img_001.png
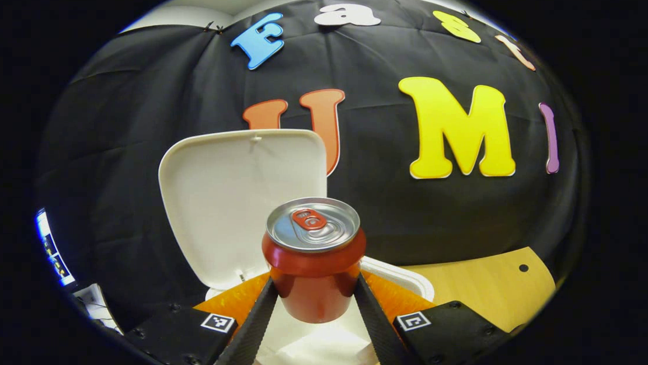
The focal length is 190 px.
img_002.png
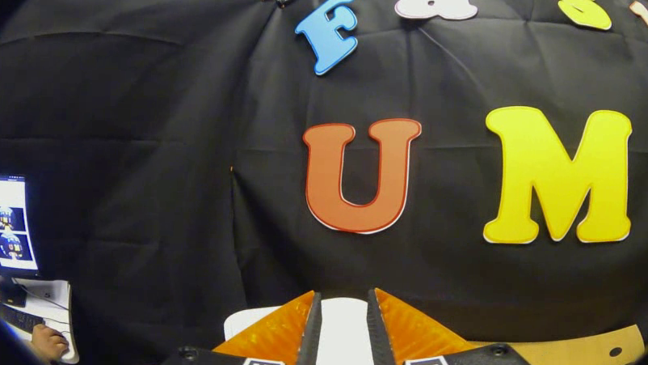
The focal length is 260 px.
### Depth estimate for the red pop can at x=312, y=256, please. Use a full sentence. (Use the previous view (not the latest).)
Looking through the camera, the red pop can at x=312, y=256 is about 8.5 cm away.

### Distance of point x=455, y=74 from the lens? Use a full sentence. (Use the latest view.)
The photo places point x=455, y=74 at a depth of 47.6 cm.

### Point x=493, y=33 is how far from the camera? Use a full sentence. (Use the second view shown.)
Along the camera's viewing axis, point x=493, y=33 is 41.1 cm out.

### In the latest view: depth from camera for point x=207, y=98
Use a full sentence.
Point x=207, y=98 lies at roughly 72.2 cm from the camera.

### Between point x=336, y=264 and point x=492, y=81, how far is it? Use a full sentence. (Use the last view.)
The actual distance between point x=492, y=81 and point x=336, y=264 is close to 61.3 cm.

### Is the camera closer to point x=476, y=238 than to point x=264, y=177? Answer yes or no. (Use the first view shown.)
No.

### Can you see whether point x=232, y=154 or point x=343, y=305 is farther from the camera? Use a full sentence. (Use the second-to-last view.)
Out of point x=232, y=154 and point x=343, y=305, the one further from the camera is point x=232, y=154.

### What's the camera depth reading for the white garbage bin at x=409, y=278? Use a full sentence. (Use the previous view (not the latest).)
The photo places the white garbage bin at x=409, y=278 at a depth of 16.4 cm.

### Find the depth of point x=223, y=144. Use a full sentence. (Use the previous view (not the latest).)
Point x=223, y=144 is at a depth of 14.2 cm.

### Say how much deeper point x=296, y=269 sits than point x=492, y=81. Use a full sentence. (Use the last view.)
The front-to-back separation from point x=492, y=81 back to point x=296, y=269 is 27.3 cm.

